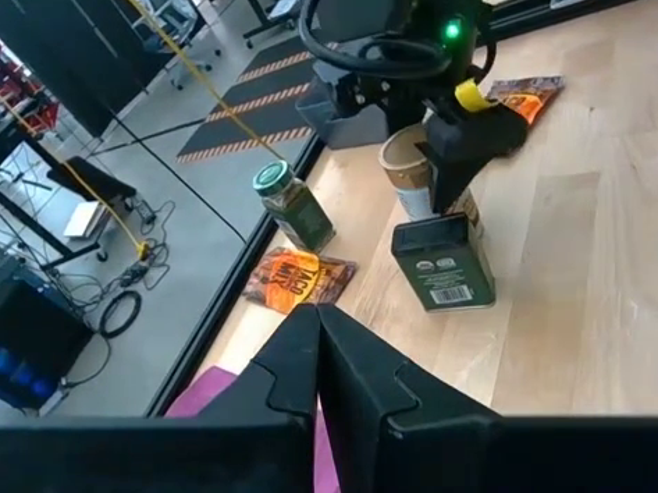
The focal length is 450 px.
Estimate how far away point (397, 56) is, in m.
0.292
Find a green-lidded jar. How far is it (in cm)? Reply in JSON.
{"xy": [294, 206], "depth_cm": 48.9}
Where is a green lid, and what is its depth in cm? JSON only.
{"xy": [274, 176], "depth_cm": 47.7}
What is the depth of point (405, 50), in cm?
29.1
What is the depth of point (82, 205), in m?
3.387
